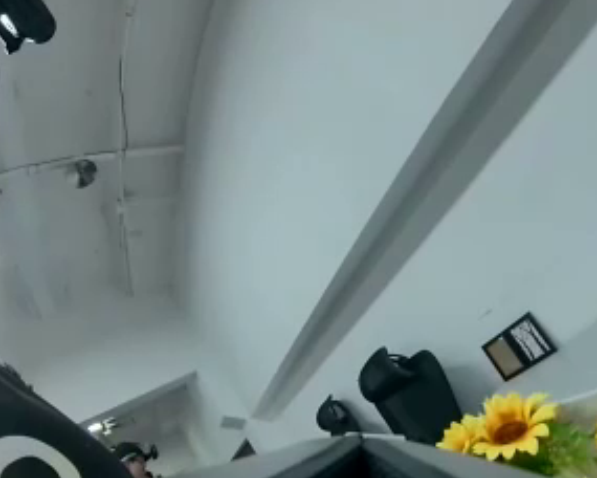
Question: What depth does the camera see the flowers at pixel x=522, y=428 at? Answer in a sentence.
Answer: The camera is 0.22 m from the flowers at pixel x=522, y=428.

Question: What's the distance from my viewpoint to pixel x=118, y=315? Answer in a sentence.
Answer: It's roughly 2.86 m from the lens.

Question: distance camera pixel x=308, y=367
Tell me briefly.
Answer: Roughly 1.78 m from the viewpoint.

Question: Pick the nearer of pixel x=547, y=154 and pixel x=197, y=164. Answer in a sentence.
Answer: It's pixel x=547, y=154.

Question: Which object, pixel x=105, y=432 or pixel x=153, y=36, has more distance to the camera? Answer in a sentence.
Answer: That would be pixel x=105, y=432.

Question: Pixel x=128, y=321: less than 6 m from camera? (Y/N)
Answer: Y

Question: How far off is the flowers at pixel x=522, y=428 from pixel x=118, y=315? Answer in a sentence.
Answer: It's about 3.31 m.

